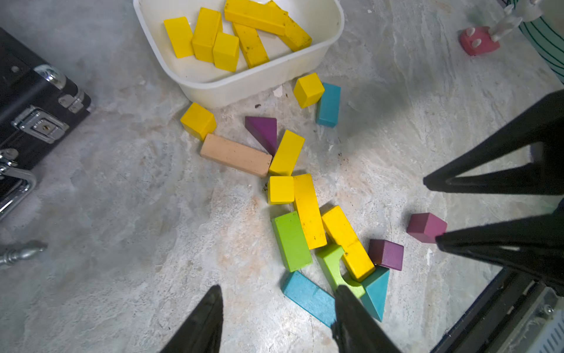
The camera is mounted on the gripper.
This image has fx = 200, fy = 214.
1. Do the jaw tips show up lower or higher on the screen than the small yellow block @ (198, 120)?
lower
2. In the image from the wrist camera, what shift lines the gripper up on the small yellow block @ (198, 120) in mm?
left 98 millimeters, up 39 millimeters
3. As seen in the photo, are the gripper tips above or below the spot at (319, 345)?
above
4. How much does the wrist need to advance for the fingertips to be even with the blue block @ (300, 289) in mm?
94 millimeters
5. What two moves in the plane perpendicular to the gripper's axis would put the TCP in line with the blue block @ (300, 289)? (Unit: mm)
right 26 millimeters, down 128 millimeters
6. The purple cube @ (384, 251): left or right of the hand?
right
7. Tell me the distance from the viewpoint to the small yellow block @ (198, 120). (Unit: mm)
245 millimeters
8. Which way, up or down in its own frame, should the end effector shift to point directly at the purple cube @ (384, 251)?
down
